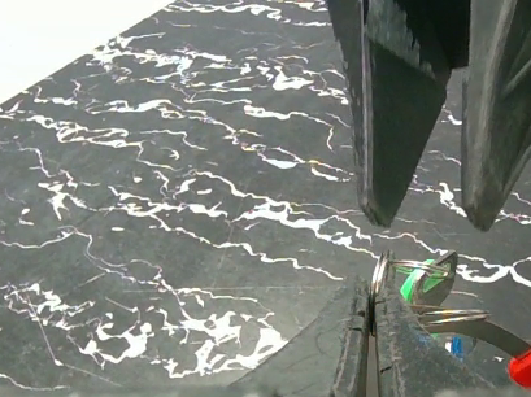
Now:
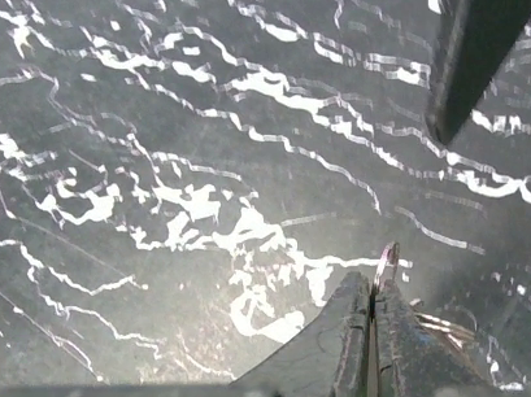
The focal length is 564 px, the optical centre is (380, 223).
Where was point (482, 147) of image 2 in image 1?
[470, 240]
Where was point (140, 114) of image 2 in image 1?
[165, 255]
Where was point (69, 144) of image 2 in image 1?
[105, 292]
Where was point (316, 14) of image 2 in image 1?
[310, 141]
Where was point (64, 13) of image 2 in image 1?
[93, 176]
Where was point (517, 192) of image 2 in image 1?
[508, 275]
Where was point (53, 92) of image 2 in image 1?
[88, 247]
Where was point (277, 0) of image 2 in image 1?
[274, 134]
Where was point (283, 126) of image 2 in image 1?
[291, 247]
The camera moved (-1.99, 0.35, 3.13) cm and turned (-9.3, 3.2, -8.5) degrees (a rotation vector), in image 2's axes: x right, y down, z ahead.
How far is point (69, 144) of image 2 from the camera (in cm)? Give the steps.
Match in image 1: (105, 292)
Lens distortion: small
With the camera's turn undone = (105, 292) rotated by (9.3, -3.2, 8.5) degrees = (65, 156)
Shift in y = 156 - 144 = 12 px
Pixels from centre = 156 - 223 = -67 px
Depth = (focal length × move down - pixels from centre × move ahead) / shift = (564 × 0.35 - (-67) × 3.13) / 12 = (197.4 - (-209.71)) / 12 = 407.11 / 12 = 33.9 cm
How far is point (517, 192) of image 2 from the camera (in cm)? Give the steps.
Match in image 1: (508, 275)
Lens distortion: small
With the camera's turn undone = (508, 275) rotated by (9.3, -3.2, 8.5) degrees = (473, 199)
Shift in x = 473 - 517 = -44 px
Pixels from centre = 473 - 380 = 93 px
Depth = (focal length × move right - pixels from centre × move ahead) / shift = (564 × (-1.99) - 93 × 3.13) / (-44) = (-1122.36 - 291.09) / (-44) = -1413.45 / (-44) = 32.1 cm
